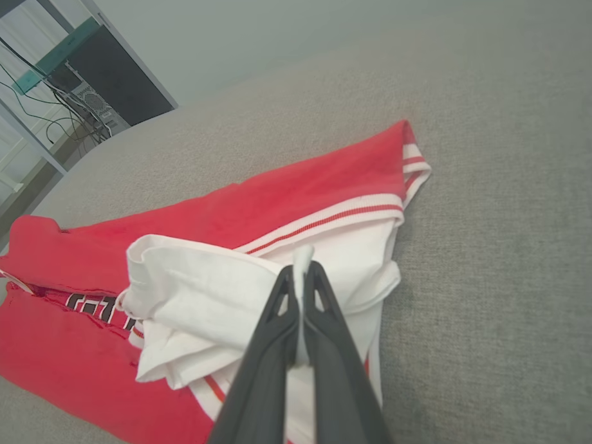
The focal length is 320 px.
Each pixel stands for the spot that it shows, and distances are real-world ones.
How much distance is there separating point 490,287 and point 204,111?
0.40 meters

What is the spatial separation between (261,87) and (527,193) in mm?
311

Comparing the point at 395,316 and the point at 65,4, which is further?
the point at 65,4

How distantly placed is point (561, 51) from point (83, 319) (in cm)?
36.6

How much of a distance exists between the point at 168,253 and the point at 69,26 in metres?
1.46

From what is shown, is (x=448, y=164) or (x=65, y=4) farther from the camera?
(x=65, y=4)

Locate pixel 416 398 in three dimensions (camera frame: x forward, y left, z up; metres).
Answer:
(0.118, -0.045, -0.066)

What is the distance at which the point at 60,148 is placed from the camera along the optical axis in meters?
1.38

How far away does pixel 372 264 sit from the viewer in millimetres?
132

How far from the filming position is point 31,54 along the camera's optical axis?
136.3 centimetres

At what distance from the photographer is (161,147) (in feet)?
1.33

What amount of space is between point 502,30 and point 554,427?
25.5cm

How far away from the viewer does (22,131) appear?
1.10 m

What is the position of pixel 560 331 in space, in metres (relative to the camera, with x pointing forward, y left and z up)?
(0.109, -0.093, -0.039)

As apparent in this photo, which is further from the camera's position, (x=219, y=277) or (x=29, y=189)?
(x=29, y=189)

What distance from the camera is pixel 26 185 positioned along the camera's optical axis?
145.1 cm

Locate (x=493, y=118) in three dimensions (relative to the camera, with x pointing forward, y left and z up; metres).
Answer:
(0.174, -0.111, 0.058)

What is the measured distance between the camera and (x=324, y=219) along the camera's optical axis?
0.16 m

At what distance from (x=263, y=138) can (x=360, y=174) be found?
0.14 metres

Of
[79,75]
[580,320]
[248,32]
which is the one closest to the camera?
[580,320]

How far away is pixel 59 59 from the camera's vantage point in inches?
37.41

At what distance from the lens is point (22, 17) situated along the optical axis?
1.36 metres

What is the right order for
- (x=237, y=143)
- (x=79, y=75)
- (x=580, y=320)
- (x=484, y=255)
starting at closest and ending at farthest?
(x=580, y=320) < (x=484, y=255) < (x=237, y=143) < (x=79, y=75)
